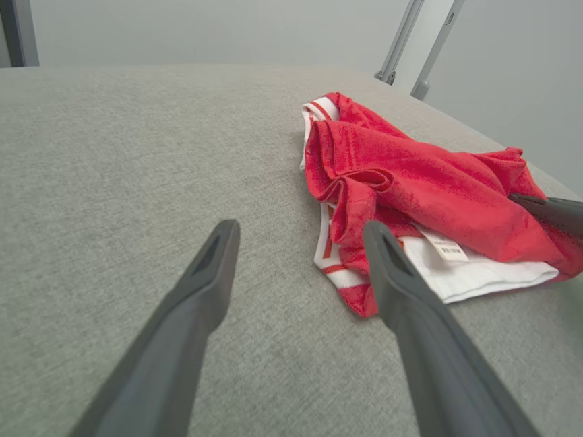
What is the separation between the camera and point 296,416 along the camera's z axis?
0.401 ft

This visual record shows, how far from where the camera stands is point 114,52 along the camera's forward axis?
0.589 meters

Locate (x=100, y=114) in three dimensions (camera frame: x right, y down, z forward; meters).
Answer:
(-0.127, -0.070, 0.226)

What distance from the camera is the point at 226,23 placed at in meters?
0.686

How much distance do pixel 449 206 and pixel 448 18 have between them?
3.732ft

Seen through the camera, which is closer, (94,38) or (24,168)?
(24,168)

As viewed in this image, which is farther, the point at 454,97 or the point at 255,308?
the point at 454,97

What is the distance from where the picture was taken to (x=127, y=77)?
0.901ft

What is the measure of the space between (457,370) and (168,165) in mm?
186

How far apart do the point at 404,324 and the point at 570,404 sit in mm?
155

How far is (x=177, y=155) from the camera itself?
211 mm

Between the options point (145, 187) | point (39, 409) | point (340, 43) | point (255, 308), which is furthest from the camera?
point (340, 43)

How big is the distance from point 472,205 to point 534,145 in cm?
100.7

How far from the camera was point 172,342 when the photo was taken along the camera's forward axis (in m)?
0.069

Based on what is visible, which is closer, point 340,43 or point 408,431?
point 408,431

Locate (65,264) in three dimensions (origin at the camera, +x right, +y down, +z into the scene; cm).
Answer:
(-9.2, 1.9, 14.2)

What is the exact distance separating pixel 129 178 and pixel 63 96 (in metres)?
0.105

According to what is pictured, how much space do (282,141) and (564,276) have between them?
22.5 cm

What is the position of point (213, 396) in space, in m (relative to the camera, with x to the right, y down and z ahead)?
(-0.027, 0.062, 0.120)

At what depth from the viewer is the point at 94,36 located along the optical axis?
555 millimetres

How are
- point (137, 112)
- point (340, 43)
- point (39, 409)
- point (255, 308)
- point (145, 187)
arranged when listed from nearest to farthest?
point (39, 409), point (255, 308), point (145, 187), point (137, 112), point (340, 43)

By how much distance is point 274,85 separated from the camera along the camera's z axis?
0.331m

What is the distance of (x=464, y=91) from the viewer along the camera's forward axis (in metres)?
1.076
